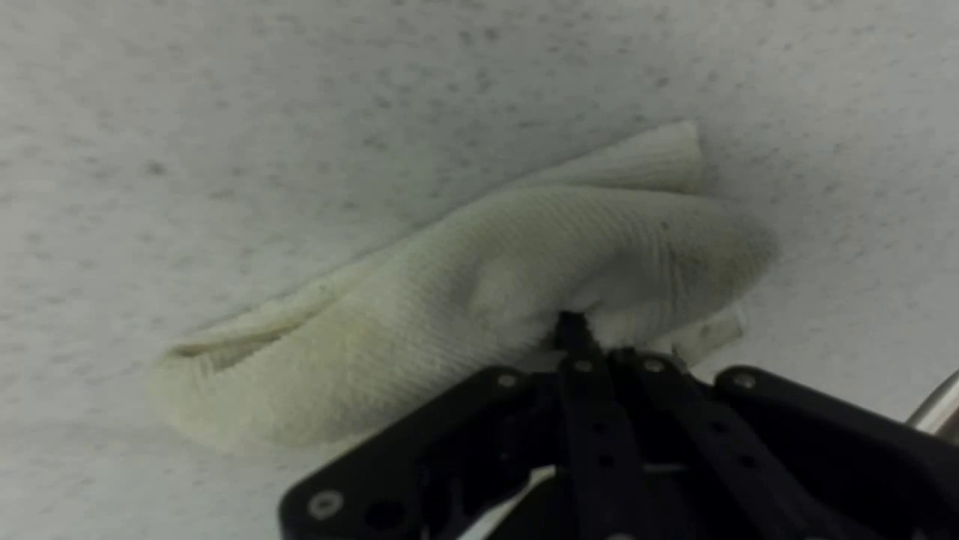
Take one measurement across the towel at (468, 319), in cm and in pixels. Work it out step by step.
Actual span ≈ 17.2 cm
Opposite edges: (174, 427), (749, 217)
Span in pixels = sqrt((749 - 174)^2 + (427 - 217)^2) = 612 px
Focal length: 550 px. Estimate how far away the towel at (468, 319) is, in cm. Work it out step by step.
Distance from the camera = focal length * actual span / span in pixels = 550 * 17.2 / 612 = 15.5 cm
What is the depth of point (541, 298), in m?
0.153
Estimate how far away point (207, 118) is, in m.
0.121
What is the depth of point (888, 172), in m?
0.184
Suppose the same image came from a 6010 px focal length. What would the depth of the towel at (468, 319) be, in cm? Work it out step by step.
Distance from the camera = focal length * actual span / span in pixels = 6010 * 17.2 / 612 = 168.9 cm
